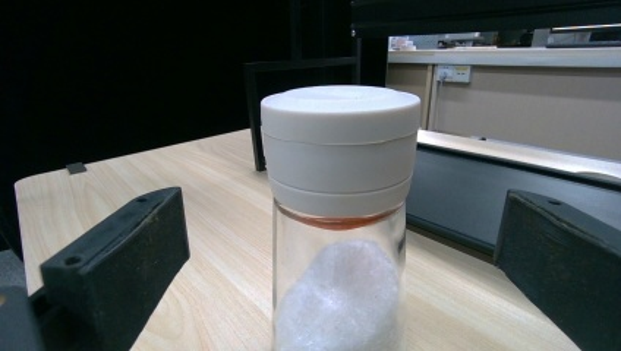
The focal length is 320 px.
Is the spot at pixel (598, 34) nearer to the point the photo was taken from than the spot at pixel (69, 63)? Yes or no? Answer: no
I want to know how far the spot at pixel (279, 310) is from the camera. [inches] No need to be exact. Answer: 5
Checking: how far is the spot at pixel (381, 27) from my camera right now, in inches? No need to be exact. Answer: 18
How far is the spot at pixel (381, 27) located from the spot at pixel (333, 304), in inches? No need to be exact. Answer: 17
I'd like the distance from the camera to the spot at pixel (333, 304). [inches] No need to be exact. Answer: 4
